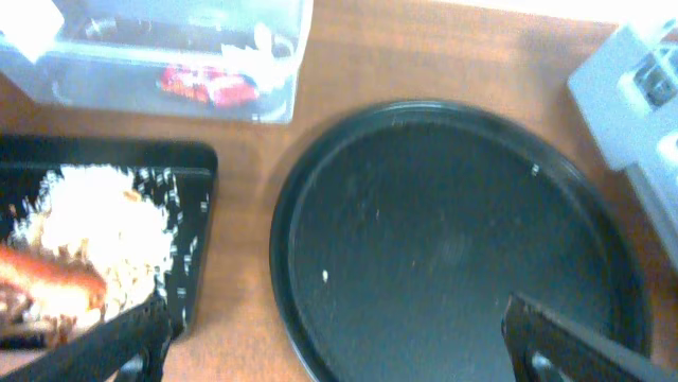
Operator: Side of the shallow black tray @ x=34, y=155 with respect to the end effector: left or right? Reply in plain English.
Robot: For the shallow black tray @ x=34, y=155, it's left.
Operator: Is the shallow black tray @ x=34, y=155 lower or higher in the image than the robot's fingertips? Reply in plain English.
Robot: In the image, the shallow black tray @ x=34, y=155 appears higher than the robot's fingertips.
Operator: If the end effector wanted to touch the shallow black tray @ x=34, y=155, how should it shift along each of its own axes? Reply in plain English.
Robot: You'd move 0.301 meters left, 0.044 meters down and 0.246 meters forward.
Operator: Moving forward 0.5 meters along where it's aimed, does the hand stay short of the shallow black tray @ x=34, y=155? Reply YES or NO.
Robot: NO.
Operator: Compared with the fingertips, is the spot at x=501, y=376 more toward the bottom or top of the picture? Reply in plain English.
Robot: The spot at x=501, y=376 is closer to the bottom edge than the fingertips.
